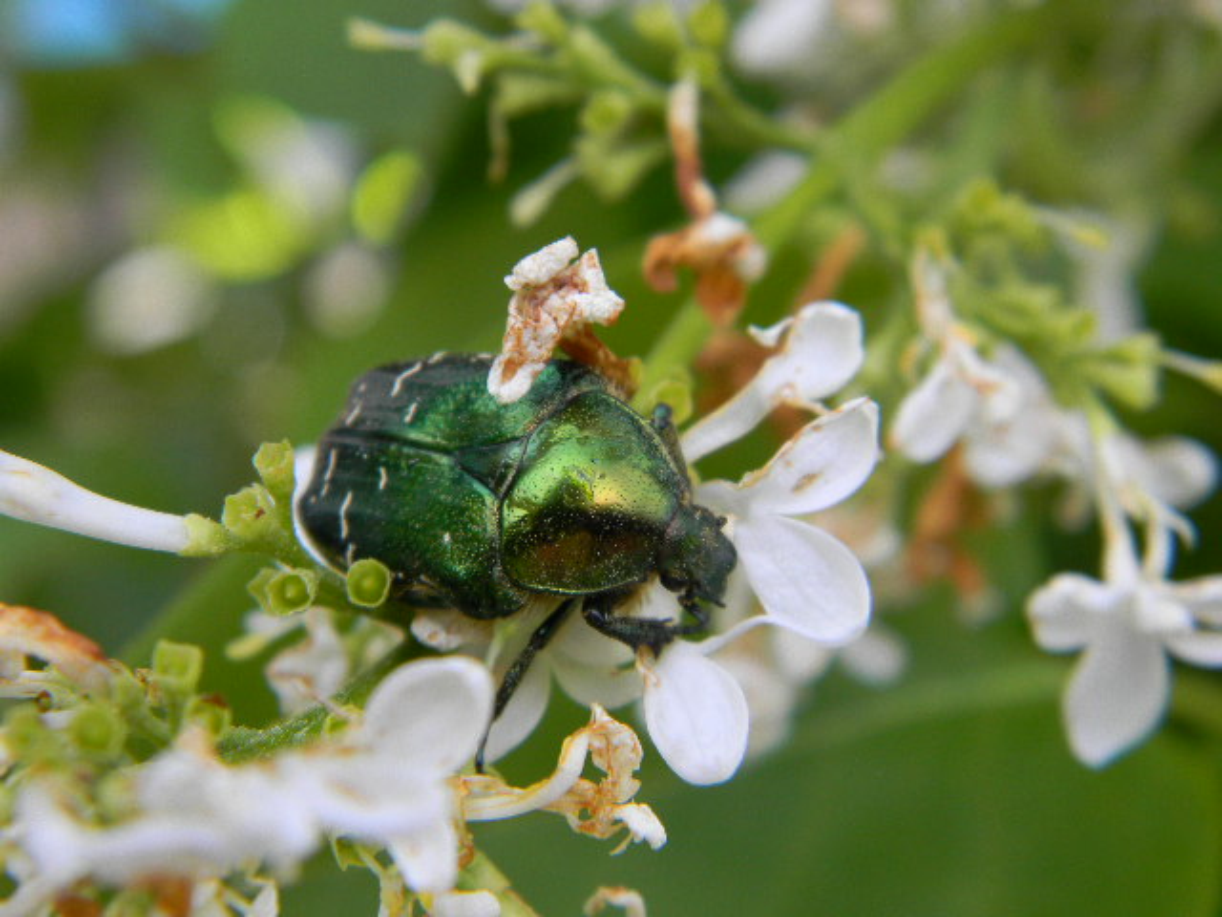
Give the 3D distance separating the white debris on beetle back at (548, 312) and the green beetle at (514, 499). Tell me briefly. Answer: It's about 0.3 inches.
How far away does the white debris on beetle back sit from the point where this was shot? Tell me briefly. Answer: I'd estimate 3.4 inches.
